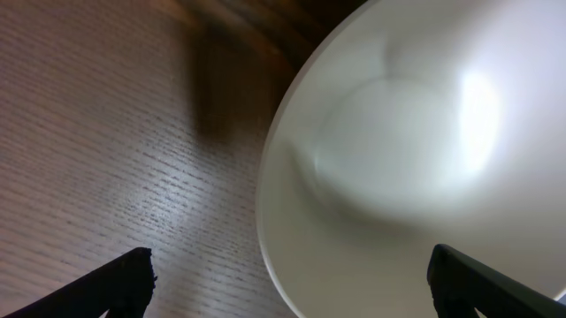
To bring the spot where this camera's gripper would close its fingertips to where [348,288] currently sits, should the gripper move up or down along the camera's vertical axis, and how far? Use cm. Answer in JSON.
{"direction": "down", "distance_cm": 3.4}

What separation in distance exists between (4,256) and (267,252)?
162 mm

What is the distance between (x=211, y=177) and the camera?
0.165 metres

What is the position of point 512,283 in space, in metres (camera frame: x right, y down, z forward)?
(0.054, 0.029, 0.067)

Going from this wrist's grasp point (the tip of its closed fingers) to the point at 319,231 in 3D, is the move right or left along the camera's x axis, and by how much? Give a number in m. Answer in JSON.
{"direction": "right", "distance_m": 0.021}

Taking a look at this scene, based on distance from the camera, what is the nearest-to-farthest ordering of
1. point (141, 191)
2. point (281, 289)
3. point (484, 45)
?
point (281, 289) → point (484, 45) → point (141, 191)

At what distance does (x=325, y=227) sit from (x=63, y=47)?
0.165 metres

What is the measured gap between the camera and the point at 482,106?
6.50 inches

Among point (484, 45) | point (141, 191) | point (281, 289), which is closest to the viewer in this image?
point (281, 289)

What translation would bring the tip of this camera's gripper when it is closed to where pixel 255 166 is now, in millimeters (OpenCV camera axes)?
(-17, -30, 71)

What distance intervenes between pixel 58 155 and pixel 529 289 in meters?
0.197

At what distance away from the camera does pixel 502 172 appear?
17.0 cm

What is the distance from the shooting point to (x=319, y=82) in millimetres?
159

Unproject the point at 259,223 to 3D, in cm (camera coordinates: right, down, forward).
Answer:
(-0.9, 2.3, 10.4)

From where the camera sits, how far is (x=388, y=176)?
0.594 ft

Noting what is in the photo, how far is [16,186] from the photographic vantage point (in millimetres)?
151

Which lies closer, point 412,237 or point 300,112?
point 300,112

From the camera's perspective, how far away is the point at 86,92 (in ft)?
0.471

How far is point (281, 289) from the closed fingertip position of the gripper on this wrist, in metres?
0.024

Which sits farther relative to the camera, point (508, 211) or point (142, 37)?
point (508, 211)

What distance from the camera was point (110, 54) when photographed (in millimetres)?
141

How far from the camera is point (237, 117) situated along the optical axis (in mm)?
158

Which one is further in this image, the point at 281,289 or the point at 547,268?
the point at 547,268

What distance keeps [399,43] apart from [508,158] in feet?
0.305

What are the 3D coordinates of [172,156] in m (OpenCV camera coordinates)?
(-0.062, -0.002, 0.159)

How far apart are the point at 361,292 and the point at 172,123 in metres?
0.136

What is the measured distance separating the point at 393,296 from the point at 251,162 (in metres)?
0.108
